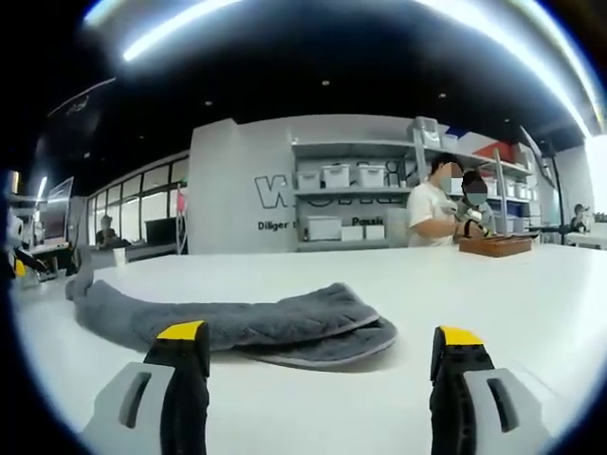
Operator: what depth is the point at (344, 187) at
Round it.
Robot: It's 203cm away.
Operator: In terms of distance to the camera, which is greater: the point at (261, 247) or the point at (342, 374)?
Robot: The more distant is the point at (261, 247).
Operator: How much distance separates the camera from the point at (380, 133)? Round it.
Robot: Around 262cm.
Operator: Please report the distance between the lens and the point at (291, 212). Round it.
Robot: It's roughly 271cm from the lens.
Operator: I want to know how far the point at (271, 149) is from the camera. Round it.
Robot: About 269cm from the camera.
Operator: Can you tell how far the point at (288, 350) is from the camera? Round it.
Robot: Around 18cm.
